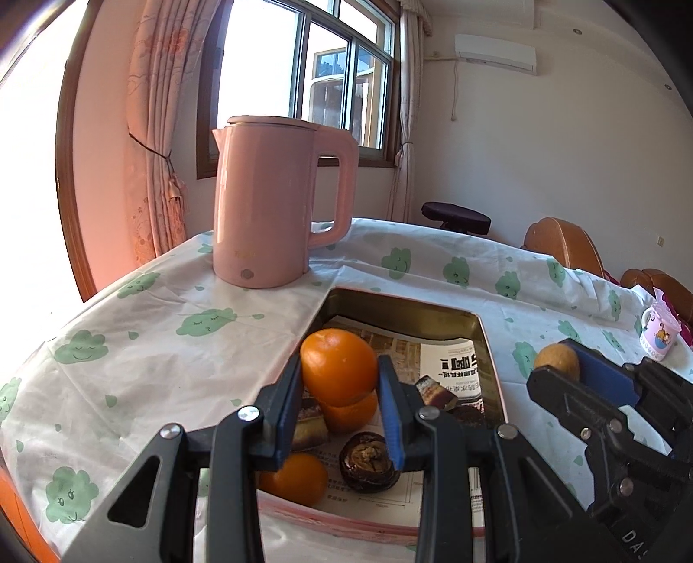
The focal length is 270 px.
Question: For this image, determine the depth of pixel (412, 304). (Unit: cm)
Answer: 24.7

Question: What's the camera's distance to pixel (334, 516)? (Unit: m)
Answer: 0.085

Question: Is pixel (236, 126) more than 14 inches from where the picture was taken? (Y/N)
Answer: N.

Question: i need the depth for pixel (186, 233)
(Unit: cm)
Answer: 77.0

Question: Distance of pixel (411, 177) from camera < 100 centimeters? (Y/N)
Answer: N.

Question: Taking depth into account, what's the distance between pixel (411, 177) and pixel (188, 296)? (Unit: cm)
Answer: 229.7

